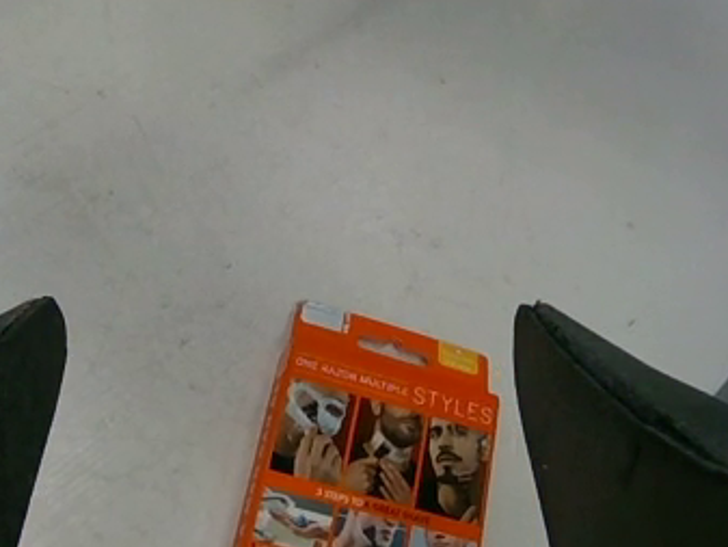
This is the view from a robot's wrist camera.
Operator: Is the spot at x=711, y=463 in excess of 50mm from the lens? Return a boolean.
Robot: True
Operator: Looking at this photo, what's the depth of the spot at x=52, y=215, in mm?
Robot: 380mm.
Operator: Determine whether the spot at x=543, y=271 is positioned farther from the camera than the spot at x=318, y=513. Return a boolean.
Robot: True
